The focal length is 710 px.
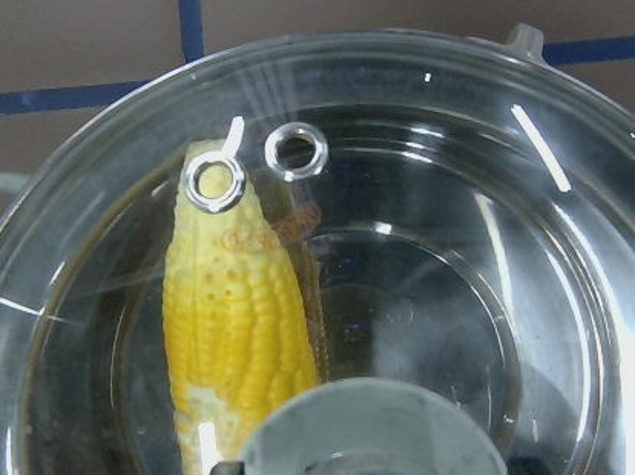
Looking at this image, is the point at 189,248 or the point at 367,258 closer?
the point at 189,248

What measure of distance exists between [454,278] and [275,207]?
102mm

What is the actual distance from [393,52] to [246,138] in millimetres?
48

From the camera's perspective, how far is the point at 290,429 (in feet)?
0.55

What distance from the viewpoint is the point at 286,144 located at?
0.21 m

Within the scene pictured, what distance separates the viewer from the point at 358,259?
11.24 inches

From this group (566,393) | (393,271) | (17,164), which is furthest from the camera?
(17,164)

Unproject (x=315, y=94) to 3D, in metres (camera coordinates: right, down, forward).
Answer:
(-0.001, -0.041, 0.202)

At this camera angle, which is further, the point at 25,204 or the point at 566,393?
the point at 566,393

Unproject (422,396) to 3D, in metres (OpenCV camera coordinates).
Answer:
(0.025, 0.037, 0.168)

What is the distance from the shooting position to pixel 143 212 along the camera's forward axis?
0.21 metres

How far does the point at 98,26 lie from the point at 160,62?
0.105ft

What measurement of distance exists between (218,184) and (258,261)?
0.02 m

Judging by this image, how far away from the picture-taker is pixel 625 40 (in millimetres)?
318

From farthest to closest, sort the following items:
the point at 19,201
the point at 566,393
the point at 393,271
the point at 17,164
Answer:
the point at 17,164
the point at 393,271
the point at 566,393
the point at 19,201

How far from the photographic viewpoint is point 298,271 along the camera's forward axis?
0.695ft

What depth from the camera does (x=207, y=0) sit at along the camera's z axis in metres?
0.32

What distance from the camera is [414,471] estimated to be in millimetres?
149

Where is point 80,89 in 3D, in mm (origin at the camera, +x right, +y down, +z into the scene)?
(-108, -68, 326)

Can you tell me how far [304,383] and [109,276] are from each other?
0.221 ft

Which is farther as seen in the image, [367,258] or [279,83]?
[367,258]

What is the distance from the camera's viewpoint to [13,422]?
0.685 ft

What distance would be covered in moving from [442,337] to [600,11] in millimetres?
164
